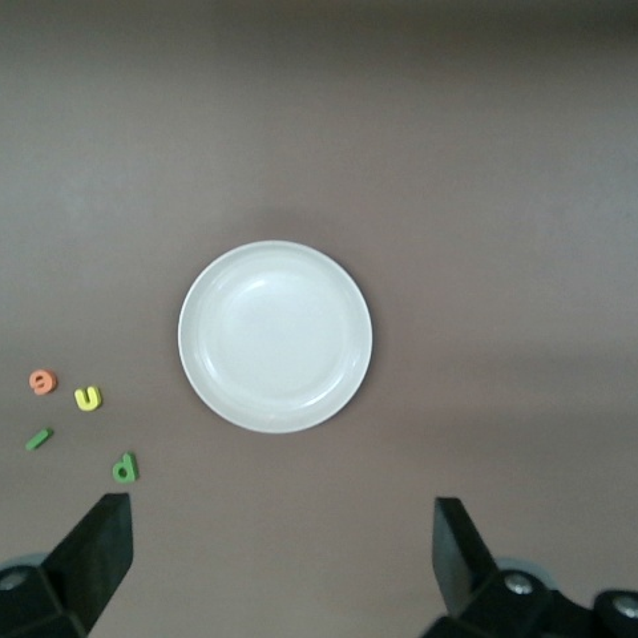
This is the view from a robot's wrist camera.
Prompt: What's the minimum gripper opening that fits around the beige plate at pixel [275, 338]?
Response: It's about 20.0 centimetres across.

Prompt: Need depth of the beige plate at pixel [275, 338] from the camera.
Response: Somewhere near 54.7 centimetres.

